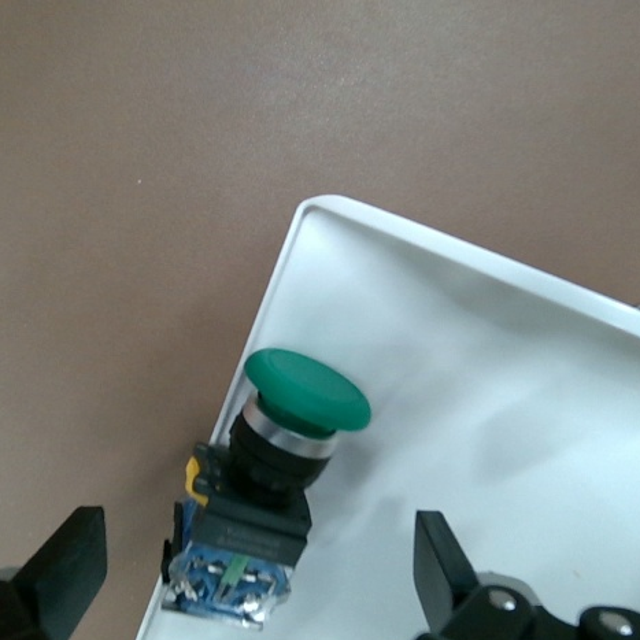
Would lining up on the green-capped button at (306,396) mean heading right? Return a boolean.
True
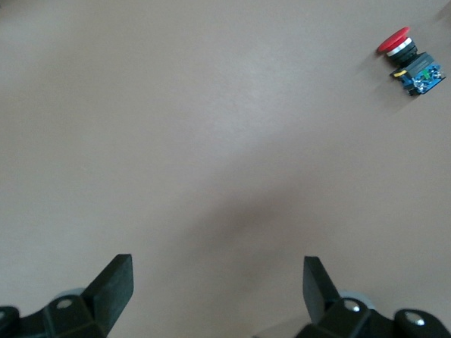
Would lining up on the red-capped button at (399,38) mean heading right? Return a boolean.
True
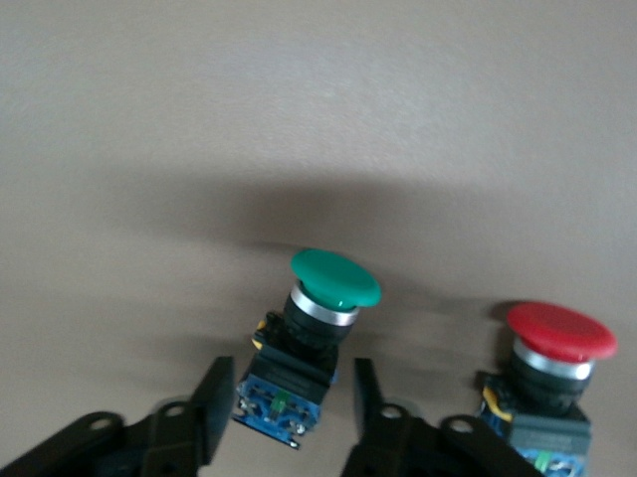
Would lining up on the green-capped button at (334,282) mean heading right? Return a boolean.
True
